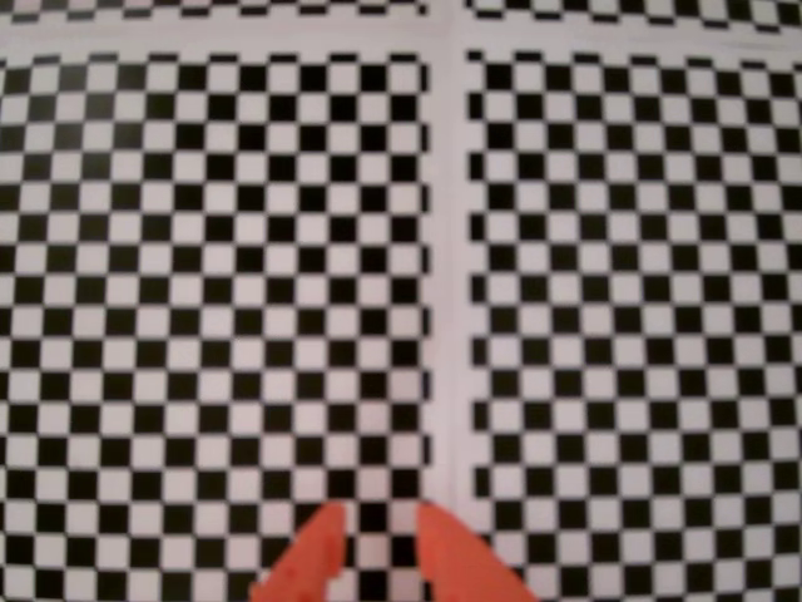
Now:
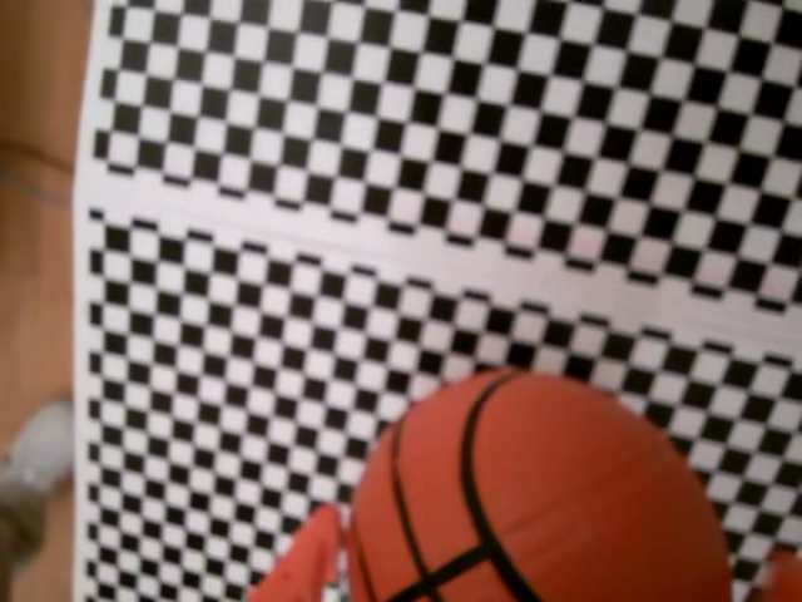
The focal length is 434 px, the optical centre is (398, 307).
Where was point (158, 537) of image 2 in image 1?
out of view
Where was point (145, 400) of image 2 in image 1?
out of view
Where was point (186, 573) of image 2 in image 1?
out of view
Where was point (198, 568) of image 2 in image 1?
out of view
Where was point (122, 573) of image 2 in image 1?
out of view
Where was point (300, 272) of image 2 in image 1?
out of view
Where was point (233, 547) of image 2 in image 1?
out of view
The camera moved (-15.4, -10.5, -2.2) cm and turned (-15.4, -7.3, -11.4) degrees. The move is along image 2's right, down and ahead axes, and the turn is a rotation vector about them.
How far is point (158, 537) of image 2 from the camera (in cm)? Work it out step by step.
Same point in image 1: out of view, so can't triangulate
Depth by eye ≈ 13.0 cm
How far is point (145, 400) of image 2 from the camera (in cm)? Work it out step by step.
Same point in image 1: out of view, so can't triangulate
Depth by eye ≈ 12.0 cm
